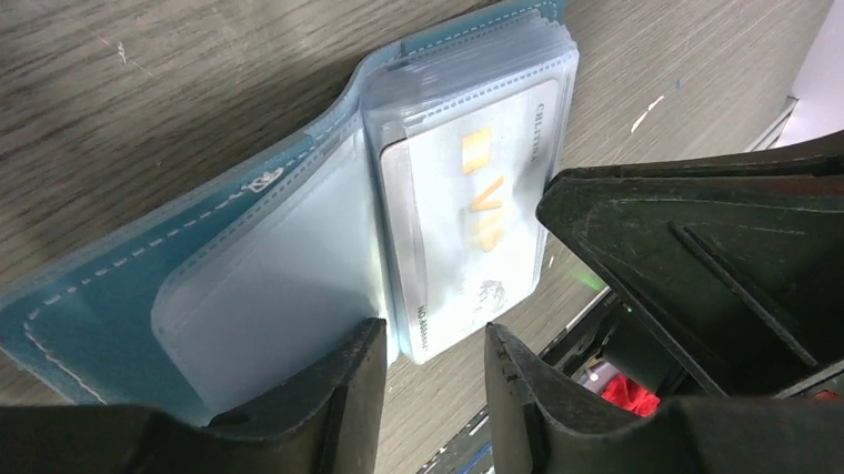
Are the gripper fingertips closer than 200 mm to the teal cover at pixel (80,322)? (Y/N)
Y.
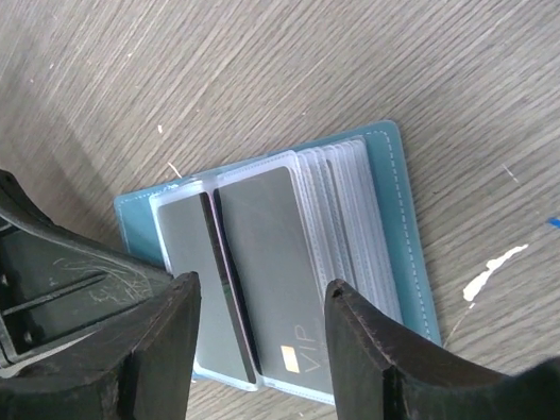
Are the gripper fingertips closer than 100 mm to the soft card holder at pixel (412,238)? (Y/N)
Y.
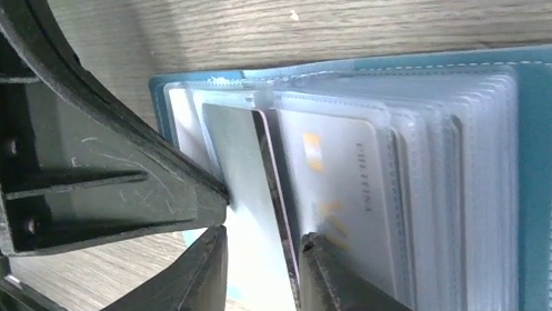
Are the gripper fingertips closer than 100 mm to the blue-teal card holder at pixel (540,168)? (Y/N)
Y.
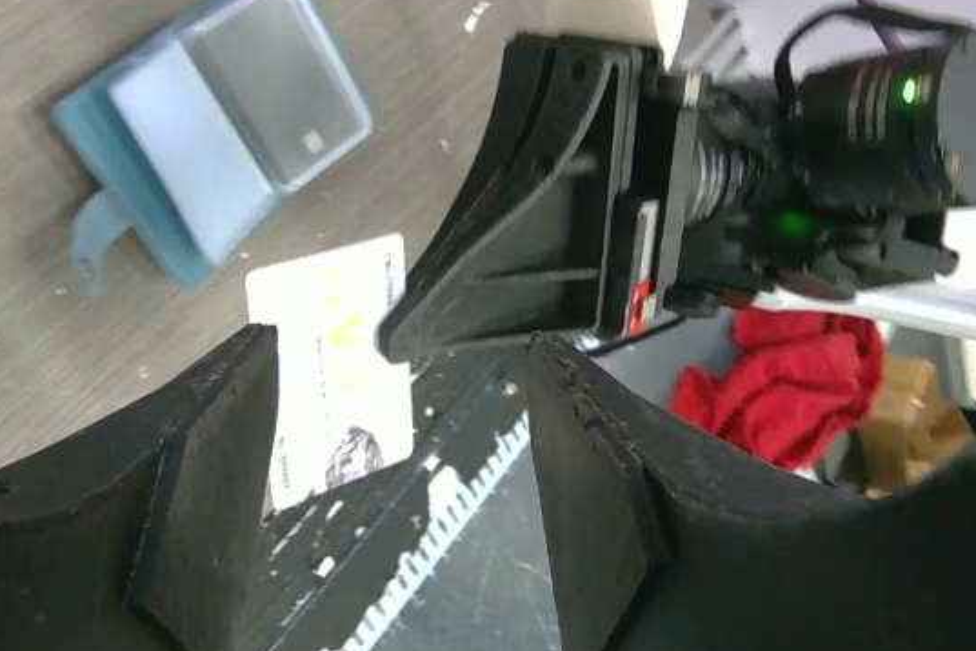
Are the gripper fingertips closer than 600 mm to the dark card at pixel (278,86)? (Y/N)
Y.
